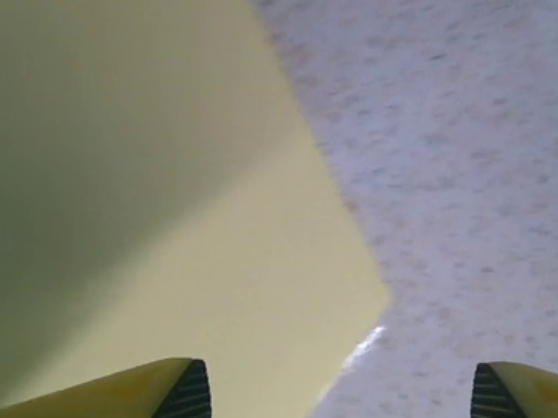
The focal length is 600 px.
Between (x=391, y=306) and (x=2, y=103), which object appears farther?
(x=391, y=306)

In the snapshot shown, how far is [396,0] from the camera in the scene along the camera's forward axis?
0.152m

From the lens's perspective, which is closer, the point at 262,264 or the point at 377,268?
the point at 262,264

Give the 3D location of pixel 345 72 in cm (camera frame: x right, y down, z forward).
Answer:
(1.6, -3.3, 14.4)

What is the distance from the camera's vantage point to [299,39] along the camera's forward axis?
0.437 ft

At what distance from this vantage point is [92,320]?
112mm

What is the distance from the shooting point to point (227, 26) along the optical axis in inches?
4.75

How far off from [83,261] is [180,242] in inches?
0.76

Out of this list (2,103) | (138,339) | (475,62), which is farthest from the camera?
(475,62)

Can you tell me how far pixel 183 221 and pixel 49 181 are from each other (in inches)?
1.07

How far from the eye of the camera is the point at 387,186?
15.9 cm

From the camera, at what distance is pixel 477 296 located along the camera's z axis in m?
0.196

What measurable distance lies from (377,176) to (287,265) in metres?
0.036

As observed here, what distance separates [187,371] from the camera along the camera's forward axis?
86 mm

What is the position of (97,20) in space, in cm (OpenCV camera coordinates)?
(-3.1, -3.3, 10.4)

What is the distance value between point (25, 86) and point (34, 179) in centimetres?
1.5

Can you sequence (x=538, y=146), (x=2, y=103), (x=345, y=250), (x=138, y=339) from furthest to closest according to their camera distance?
(x=538, y=146) → (x=345, y=250) → (x=138, y=339) → (x=2, y=103)

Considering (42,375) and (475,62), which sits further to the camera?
(475,62)

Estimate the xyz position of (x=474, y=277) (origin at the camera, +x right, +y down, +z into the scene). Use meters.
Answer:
(0.065, 0.023, 0.194)

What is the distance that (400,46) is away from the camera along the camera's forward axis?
0.155 m

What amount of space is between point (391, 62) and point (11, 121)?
0.095 meters

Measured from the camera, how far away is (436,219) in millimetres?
176
